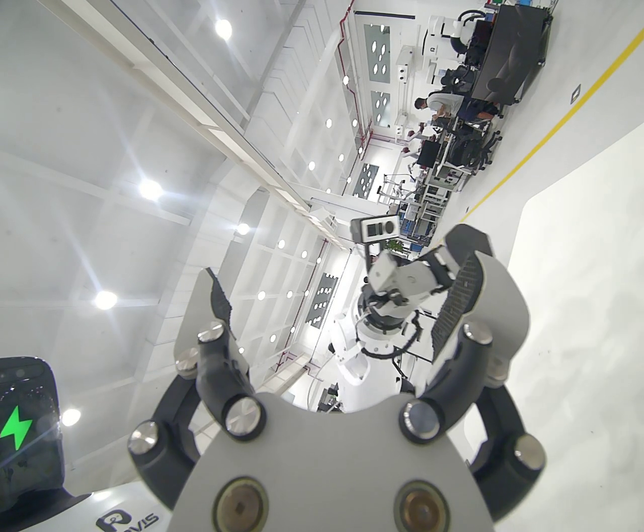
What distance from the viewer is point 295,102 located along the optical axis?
4.168 meters

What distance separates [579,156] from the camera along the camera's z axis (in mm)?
1511

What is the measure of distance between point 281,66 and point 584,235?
4526 mm

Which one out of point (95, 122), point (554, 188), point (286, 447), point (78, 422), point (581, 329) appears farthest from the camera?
point (78, 422)

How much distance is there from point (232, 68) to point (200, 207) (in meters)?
1.910

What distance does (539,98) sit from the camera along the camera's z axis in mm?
2450

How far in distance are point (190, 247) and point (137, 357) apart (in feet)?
5.353

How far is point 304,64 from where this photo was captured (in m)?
4.076

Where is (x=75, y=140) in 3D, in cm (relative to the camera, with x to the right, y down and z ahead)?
(-223.5, -98.6, 194.2)

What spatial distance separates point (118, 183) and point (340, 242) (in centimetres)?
498.4

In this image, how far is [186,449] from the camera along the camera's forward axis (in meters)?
0.064

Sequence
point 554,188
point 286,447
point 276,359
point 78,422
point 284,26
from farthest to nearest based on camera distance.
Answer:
point 276,359 → point 284,26 → point 78,422 → point 554,188 → point 286,447

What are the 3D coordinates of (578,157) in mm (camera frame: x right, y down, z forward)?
(1691, -633, 1517)

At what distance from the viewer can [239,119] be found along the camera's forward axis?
3428 millimetres

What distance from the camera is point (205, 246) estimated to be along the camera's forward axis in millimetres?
3376

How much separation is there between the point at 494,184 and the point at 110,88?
4382mm

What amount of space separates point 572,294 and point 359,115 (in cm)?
712.9

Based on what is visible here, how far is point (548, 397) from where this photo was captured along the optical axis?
0.338 metres

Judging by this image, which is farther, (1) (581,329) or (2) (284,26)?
(2) (284,26)

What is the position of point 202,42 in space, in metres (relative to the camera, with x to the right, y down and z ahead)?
(-1.462, -2.450, 2.661)

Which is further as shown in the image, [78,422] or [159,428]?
[78,422]

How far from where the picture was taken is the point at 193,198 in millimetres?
3217

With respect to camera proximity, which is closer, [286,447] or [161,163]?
[286,447]
